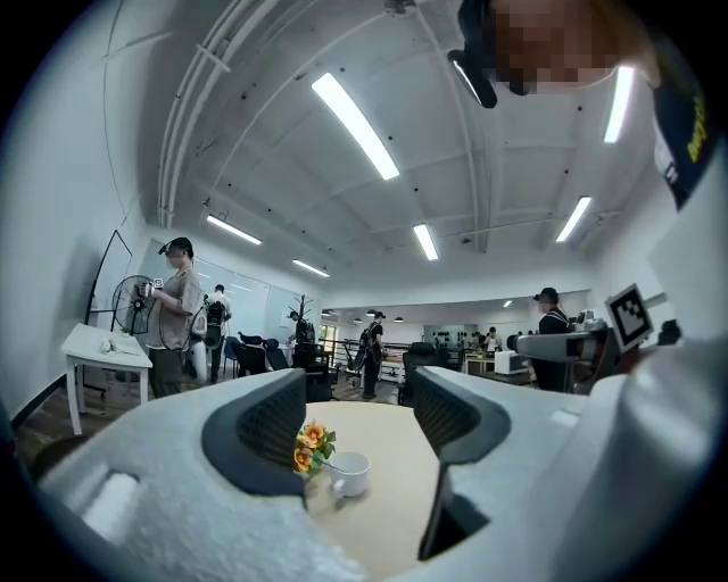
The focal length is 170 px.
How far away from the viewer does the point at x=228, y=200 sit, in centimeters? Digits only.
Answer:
279
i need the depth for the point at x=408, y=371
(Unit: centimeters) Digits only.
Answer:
213
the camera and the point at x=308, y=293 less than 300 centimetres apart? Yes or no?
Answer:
No.
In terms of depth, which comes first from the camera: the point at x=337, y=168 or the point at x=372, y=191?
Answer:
point at x=337, y=168
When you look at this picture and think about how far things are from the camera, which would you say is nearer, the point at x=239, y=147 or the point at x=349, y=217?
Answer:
point at x=239, y=147
